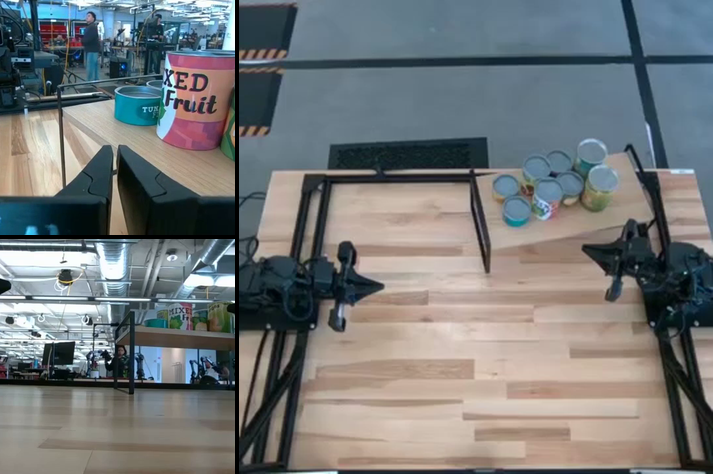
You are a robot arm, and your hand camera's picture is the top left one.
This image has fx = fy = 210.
In the robot's wrist image, does the tool tip move up or down to aim at the cans near column 199, row 98?
Answer: Go up.
Which way is the cans near column 199, row 98 from the gripper, left or right?
Answer: The answer is right.
How far in front of the tool tip does the cans near column 199, row 98 sit along the gripper's pointing direction, ignoring sideways offset in inches?
Answer: Looks like 2.9 inches.
